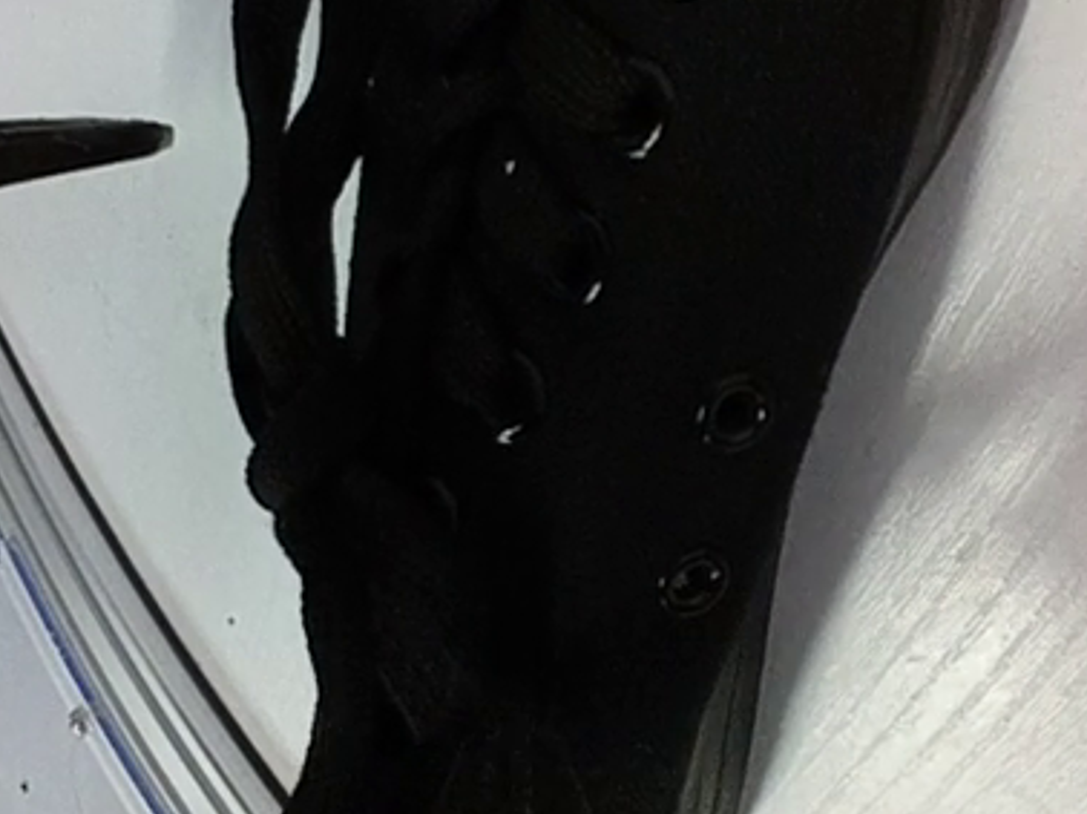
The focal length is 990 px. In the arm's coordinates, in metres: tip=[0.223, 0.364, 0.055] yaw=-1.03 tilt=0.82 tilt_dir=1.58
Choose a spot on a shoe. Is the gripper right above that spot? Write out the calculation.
Shoe: at (657, 50)
Where the gripper would land: (626, 710)
Offset right in the picture ≈ 0.006 m
Offset up in the picture ≈ 0.071 m
Picture right, in the arm's axes = (cos(yaw), sin(yaw)) = (cos(-1.03), sin(-1.03)) = (0.515, -0.857)
Picture up, in the arm's axes = (-sin(yaw), cos(yaw)) = (0.857, 0.515)
Move = offset right · picture right + offset up · picture up = 0.006 · (0.515, -0.857) + 0.071 · (0.857, 0.515) = (0.064, 0.031) m
New position = tip + move = (0.223, 0.364) + (0.064, 0.031) = (0.287, 0.395) m
Distance to move = √(0.064² + 0.031²) = 0.071 m
Lined up (within 0.02 m)? 0.071 ≥ 0.02, so no
